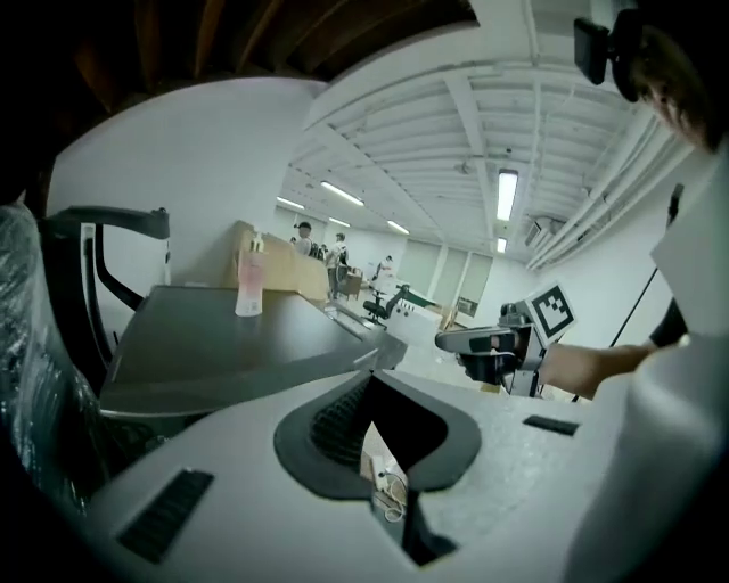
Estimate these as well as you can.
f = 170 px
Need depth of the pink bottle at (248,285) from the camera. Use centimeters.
41.6 centimeters
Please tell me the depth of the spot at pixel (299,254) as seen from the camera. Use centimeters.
92.7 centimeters
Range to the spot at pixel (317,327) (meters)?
0.498 meters
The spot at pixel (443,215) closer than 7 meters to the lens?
yes
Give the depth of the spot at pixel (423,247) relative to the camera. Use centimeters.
523.4 centimeters
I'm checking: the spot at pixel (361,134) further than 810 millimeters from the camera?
yes
